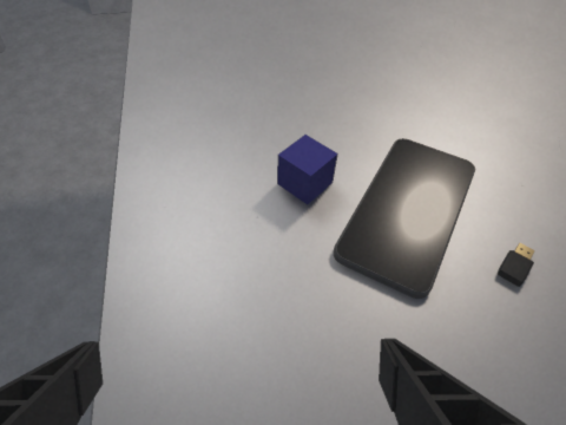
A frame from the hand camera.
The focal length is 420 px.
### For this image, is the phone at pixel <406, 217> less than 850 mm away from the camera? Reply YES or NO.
YES

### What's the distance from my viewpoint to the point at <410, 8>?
~23.3 in

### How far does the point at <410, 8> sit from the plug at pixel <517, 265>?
~16.6 in

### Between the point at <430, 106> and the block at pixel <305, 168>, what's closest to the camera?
The block at pixel <305, 168>

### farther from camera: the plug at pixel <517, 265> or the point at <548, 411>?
The plug at pixel <517, 265>

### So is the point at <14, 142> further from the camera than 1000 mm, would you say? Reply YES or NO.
YES

